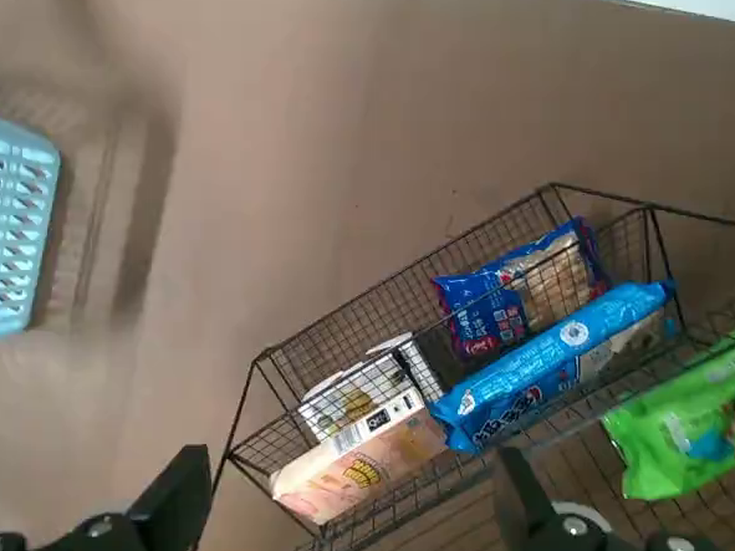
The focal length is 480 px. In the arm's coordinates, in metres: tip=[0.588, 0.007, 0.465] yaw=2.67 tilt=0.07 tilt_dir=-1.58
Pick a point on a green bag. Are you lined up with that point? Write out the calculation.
Green bag: at (698, 417)
Spot straight below the gripper: (387, 305)
Error right in the picture ≈ 0.148 m
Error up in the picture ≈ -0.011 m
Picture right, in the arm's axes = (cos(yaw), sin(yaw)) = (cos(2.67), sin(2.67)) = (-0.891, 0.454)
Picture up, in the arm's axes = (-sin(yaw), cos(yaw)) = (-0.454, -0.891)
Move = error right * picture right + error up * picture up = 0.148 * (-0.891, 0.454) + (-0.011) * (-0.454, -0.891) = (-0.127, 0.077) m
Target = tip + move = (0.588, 0.007) + (-0.127, 0.077) = (0.461, 0.084) m
Length of the move = sqrt((-0.127)^2 + 0.077^2) = 0.149 m
Lined up (within 0.02 m)? 0.149 >= 0.02, so no
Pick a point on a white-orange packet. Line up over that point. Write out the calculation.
White-orange packet: at (356, 435)
Spot straight below the gripper: (387, 305)
Error right in the picture ≈ -0.024 m
Error up in the picture ≈ -0.094 m
Picture right, in the arm's axes = (cos(yaw), sin(yaw)) = (cos(2.67), sin(2.67)) = (-0.891, 0.454)
Picture up, in the arm's axes = (-sin(yaw), cos(yaw)) = (-0.454, -0.891)
Move = error right * picture right + error up * picture up = -0.024 * (-0.891, 0.454) + (-0.094) * (-0.454, -0.891) = (0.064, 0.073) m
Target = tip + move = (0.588, 0.007) + (0.064, 0.073) = (0.652, 0.080) m
Length of the move = sqrt(0.064^2 + 0.073^2) = 0.097 m
Lined up before the move (within 0.02 m)? 0.097 >= 0.02, so no
